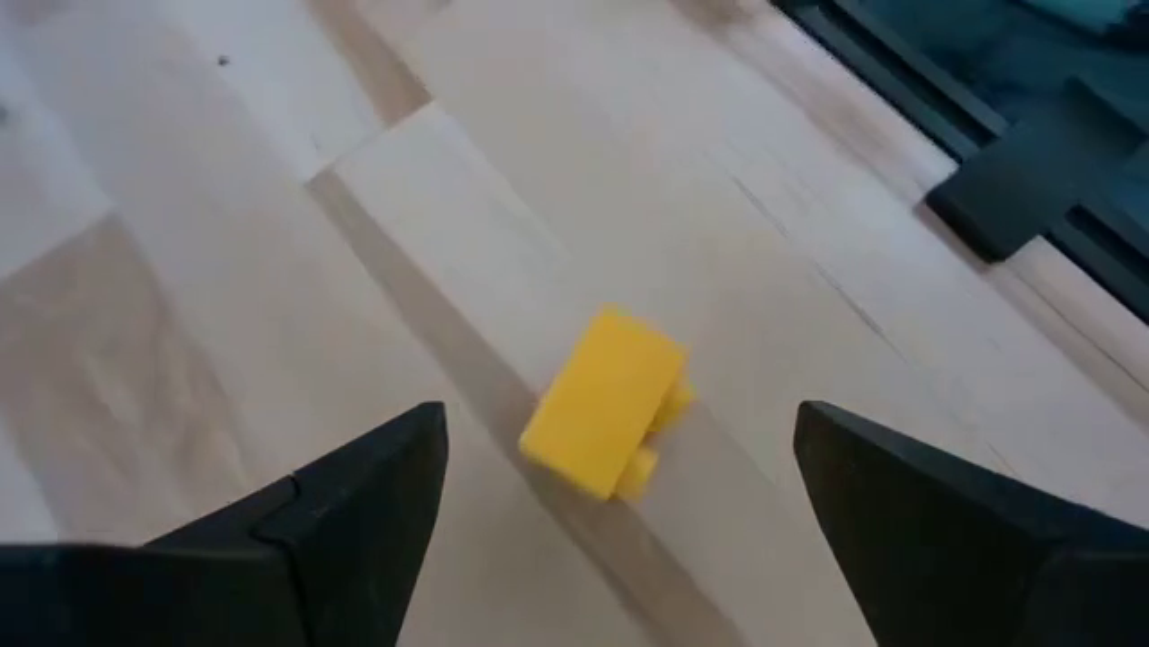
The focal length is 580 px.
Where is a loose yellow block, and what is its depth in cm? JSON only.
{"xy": [607, 399], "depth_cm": 10.9}
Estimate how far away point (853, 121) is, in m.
0.16
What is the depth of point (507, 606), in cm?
12.7
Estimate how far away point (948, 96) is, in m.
0.16
